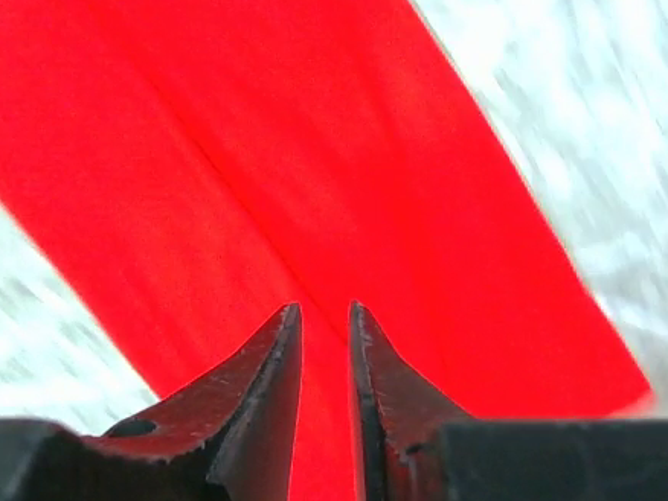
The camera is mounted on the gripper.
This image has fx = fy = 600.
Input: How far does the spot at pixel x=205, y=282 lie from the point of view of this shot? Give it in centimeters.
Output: 32.2 cm
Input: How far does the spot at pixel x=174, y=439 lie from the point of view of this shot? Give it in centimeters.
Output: 7.0 cm
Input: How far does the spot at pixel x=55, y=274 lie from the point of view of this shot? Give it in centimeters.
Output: 33.5 cm
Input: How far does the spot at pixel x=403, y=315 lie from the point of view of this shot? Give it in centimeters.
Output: 32.2 cm
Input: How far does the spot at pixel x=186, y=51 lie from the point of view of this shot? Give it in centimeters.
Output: 28.6 cm
